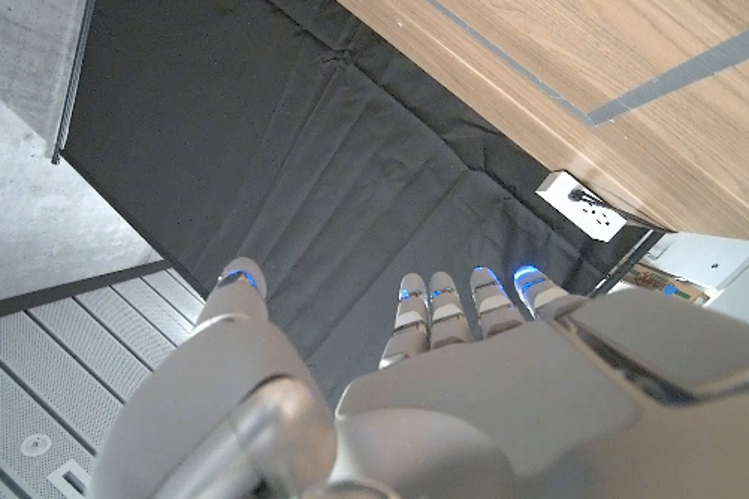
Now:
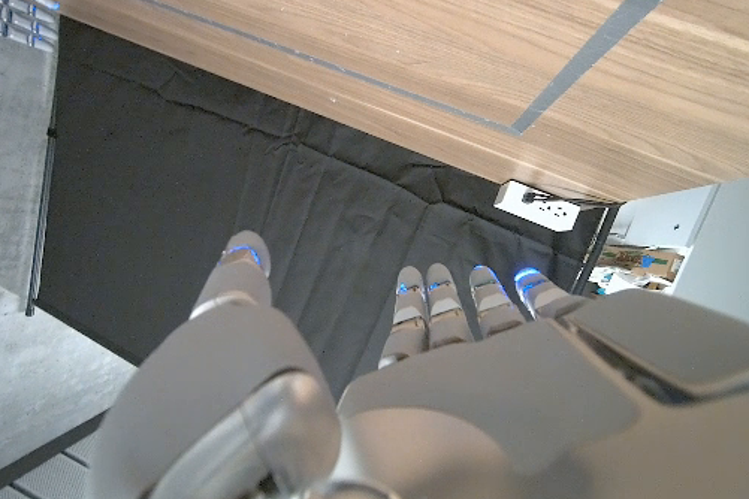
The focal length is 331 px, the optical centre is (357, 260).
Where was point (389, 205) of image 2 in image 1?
[427, 158]
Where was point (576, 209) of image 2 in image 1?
[621, 223]
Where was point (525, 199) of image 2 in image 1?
[572, 195]
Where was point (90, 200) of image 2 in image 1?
[125, 63]
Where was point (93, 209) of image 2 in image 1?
[127, 73]
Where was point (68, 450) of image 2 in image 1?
[77, 297]
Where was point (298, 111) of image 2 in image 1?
[358, 24]
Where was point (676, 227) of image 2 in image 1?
[714, 266]
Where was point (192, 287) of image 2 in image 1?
[212, 185]
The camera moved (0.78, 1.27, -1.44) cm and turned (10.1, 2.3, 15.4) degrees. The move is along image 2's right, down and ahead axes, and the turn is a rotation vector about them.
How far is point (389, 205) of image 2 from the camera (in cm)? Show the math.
Same point in image 1: (427, 158)
Lens distortion: small, but non-square pixels can throw off triangulation
Depth by eye ≈ 84.3 cm
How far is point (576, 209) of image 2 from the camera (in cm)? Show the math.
Same point in image 1: (621, 223)
Lens distortion: small
Without the rotation = (621, 223) rotated by (-10.1, -2.3, -15.4) degrees = (584, 217)
Parallax in x = 584 − 576 = 8 px, too small to triangulate
Depth by eye ≈ 62.1 cm
